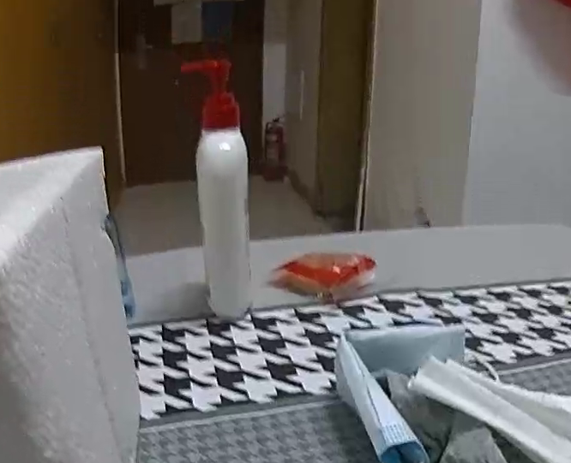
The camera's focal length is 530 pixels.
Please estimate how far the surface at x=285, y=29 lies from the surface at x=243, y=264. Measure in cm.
366.7 centimetres

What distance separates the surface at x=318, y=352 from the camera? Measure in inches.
14.6 inches

